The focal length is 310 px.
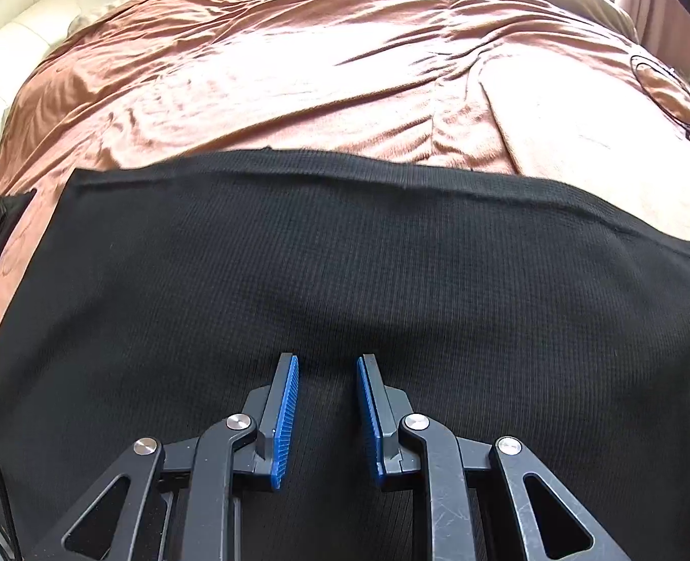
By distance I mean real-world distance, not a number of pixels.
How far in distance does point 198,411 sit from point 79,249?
166 millimetres

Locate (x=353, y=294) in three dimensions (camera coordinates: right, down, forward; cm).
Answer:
(0.4, 0.6, 14.8)

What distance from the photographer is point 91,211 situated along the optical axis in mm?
196

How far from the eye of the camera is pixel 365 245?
0.159m

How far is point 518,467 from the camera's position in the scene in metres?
0.064

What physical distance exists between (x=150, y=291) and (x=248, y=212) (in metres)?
0.073

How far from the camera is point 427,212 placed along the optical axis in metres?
0.164

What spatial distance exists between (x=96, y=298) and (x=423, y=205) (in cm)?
21.0

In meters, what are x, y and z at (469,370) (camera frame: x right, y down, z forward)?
(0.056, 0.040, 0.132)

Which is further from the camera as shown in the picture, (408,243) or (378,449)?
(408,243)

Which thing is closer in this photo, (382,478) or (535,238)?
(382,478)

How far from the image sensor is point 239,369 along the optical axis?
0.140m

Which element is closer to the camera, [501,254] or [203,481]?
[203,481]

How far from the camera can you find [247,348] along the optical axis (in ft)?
0.471

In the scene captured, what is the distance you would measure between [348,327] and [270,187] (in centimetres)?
9.4

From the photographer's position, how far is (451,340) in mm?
138

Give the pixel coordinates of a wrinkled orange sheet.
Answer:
(280, 75)

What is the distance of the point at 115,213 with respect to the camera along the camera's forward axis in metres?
0.192
